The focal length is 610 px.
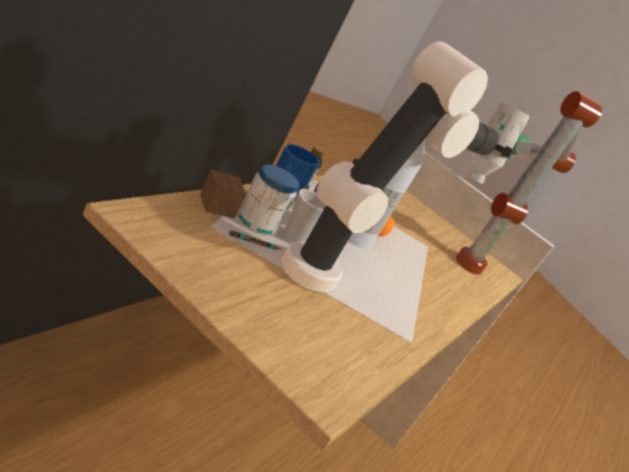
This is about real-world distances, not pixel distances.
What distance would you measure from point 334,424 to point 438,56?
61.3 centimetres

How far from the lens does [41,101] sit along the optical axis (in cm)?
129.3

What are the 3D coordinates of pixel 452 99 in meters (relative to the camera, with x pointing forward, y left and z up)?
(0.999, -0.227, 0.223)

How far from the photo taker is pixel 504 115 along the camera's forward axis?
4.108 feet

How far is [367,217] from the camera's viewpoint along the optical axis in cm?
107.9

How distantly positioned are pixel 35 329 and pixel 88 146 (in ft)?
1.984

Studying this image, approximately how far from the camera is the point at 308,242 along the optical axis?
1.131 meters

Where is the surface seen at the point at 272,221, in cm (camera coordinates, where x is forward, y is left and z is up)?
(120.0, 8.0, 2.8)

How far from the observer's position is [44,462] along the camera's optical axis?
145.5cm

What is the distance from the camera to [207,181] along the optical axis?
47.63 inches

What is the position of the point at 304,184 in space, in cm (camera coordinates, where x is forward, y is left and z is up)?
(141.5, 2.1, 11.8)

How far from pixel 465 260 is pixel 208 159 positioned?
2.675 ft

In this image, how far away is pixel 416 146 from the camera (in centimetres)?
105.3

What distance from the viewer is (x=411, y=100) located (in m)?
1.035

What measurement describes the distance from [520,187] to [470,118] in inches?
19.50

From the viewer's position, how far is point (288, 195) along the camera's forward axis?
3.876 feet
